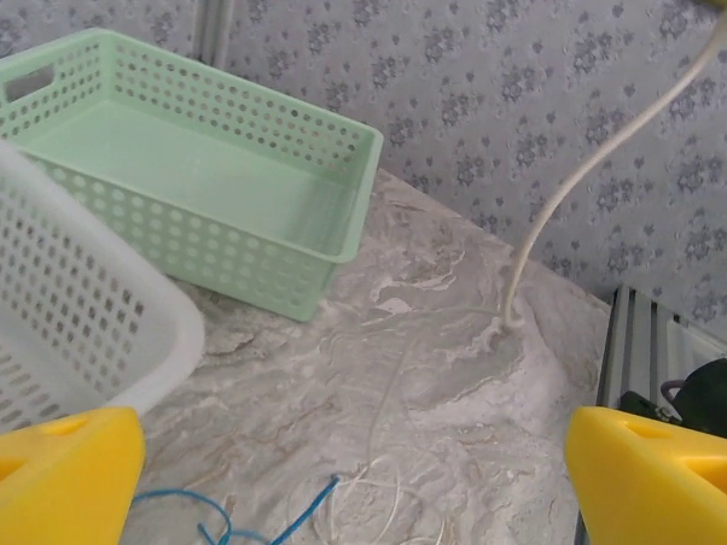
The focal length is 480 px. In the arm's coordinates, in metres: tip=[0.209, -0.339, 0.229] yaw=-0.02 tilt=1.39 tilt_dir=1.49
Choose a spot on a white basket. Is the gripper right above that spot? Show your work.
White basket: at (70, 327)
Going straight down, the gripper lands: below the image
Error right in the image ≈ -0.123 m
Error up in the image ≈ 0.141 m
Image right, in the arm's axes = (cos(yaw), sin(yaw)) = (cos(-0.02), sin(-0.02)) = (1.000, -0.020)
Image up, in the arm's axes = (-sin(yaw), cos(yaw)) = (0.020, 1.000)
Move = error right × image right + error up × image up = -0.123 × (1.000, -0.020) + 0.141 × (0.020, 1.000) = (-0.120, 0.143) m
Goal = tip + move = (0.209, -0.339) + (-0.120, 0.143) = (0.089, -0.196) m
Length of the move = √((-0.120)² + 0.143²) = 0.187 m
Lined up (within 0.02 m)? 0.187 ≥ 0.02, so no
